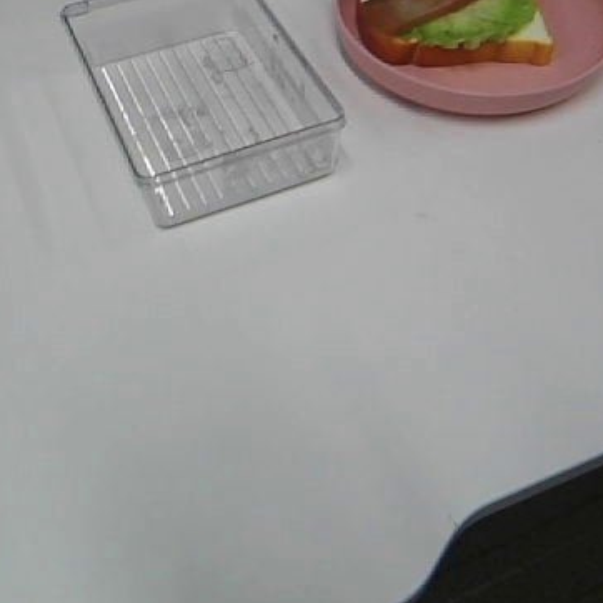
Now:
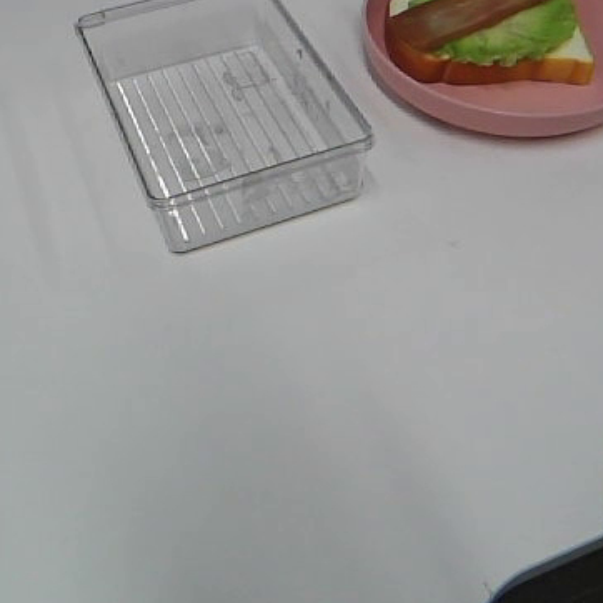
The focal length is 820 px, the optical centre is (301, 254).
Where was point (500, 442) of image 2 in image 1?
[464, 393]
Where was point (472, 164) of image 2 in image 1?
[439, 141]
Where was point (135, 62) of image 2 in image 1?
[119, 48]
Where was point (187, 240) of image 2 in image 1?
[172, 215]
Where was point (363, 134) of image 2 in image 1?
[336, 113]
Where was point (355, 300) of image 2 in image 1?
[331, 268]
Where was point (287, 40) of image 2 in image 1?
[263, 26]
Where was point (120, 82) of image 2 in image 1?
[105, 67]
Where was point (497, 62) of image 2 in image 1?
[462, 45]
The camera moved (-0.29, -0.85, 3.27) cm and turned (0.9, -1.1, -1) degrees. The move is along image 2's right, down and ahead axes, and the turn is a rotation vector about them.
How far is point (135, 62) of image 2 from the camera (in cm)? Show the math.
Match in image 1: (119, 48)
Lens distortion: small
Without the rotation = (119, 48) rotated by (-0.9, 1.1, 1) degrees = (140, 59)
Shift in x = 140 - 135 = 5 px, too small to triangulate
Depth by eye: about 57.6 cm
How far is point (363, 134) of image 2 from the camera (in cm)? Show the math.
Match in image 1: (336, 113)
Lens distortion: small
Without the rotation = (336, 113) rotated by (-0.9, 1.1, 1) degrees = (354, 127)
Shift in x = 354 - 363 = -9 px, too small to triangulate
Depth by eye: about 47.5 cm
